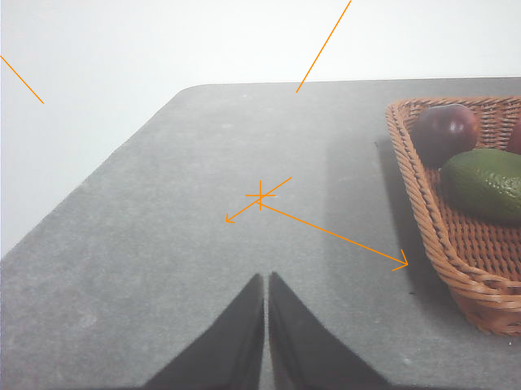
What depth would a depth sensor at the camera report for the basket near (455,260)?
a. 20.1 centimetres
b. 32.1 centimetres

a

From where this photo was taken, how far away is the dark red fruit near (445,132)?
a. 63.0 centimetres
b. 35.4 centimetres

b

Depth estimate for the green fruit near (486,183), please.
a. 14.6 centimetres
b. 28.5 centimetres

b

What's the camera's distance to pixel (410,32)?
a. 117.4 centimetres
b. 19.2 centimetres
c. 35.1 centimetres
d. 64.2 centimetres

d

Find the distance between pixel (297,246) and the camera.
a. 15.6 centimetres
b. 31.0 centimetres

b

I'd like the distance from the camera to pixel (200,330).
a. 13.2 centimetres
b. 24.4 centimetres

b

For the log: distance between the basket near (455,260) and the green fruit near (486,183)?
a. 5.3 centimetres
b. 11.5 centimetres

b

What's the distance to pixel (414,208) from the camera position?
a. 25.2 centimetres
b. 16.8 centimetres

a

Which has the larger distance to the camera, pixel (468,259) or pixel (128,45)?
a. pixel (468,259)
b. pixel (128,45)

b

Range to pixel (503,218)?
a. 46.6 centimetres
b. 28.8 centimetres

b

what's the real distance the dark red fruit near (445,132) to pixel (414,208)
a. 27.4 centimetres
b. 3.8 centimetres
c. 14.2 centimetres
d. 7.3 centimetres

c

